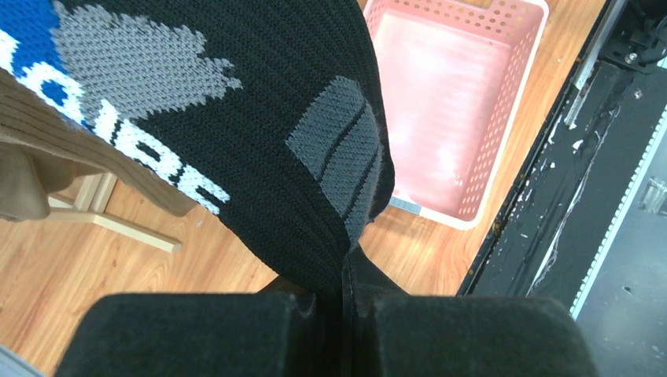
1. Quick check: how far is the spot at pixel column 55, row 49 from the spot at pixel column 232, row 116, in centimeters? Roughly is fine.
~3 centimetres
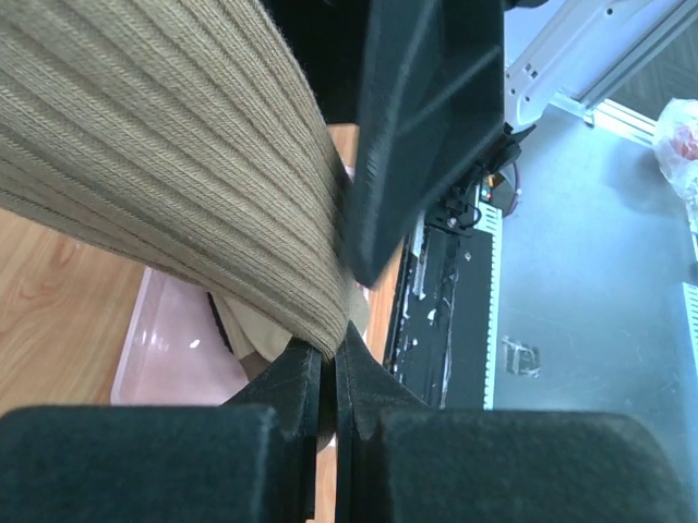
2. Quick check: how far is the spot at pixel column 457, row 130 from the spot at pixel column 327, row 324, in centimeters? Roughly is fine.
~7 centimetres
